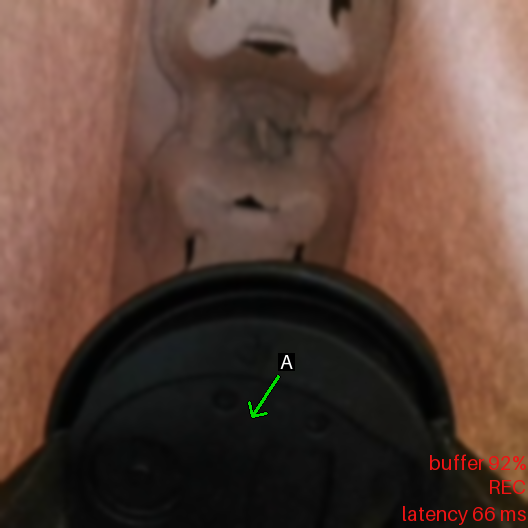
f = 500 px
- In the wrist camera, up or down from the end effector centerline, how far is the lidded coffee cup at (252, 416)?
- Up: 2.1 cm
